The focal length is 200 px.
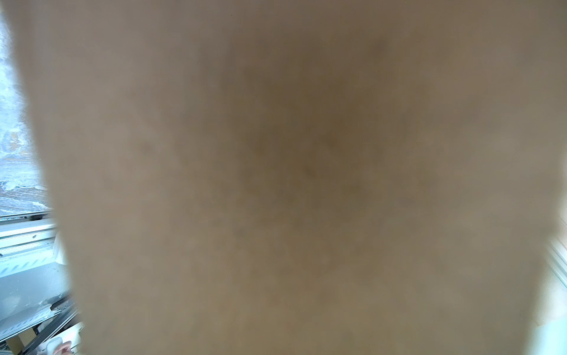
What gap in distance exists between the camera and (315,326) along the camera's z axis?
72mm

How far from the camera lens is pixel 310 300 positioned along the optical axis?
71 millimetres

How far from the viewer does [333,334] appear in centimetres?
6.5

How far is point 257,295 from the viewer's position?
0.063 metres

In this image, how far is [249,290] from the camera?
0.063 metres

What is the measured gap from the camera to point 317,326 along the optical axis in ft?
0.234

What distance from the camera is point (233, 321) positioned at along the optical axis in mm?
65
